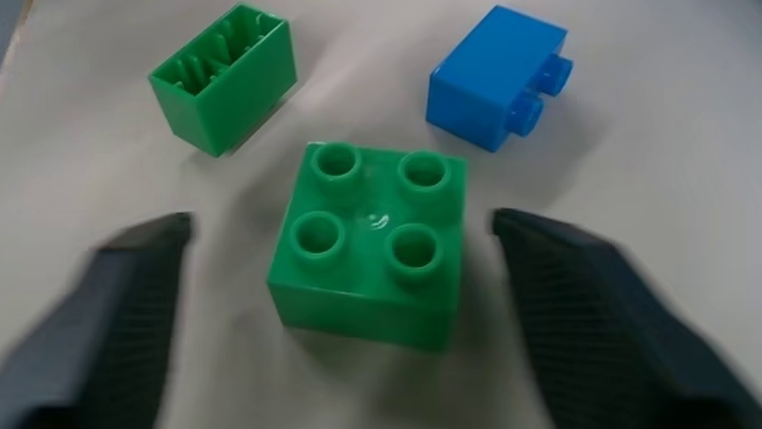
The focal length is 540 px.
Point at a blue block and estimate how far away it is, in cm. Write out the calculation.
Pixel: (485, 89)
Edges: (457, 134), (540, 21)
Apparent span = sqrt((540 - 457)^2 + (134 - 21)^2) = 140 px
Real span: about 3.4 cm
Depth = focal length * real span / apparent span = 540 * 3.4 / 140 = 13.1 cm
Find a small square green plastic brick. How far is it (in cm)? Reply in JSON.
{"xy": [368, 260], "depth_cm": 9.2}
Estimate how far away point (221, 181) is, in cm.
13.1
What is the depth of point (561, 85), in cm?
12.9
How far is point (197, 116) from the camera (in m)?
0.118
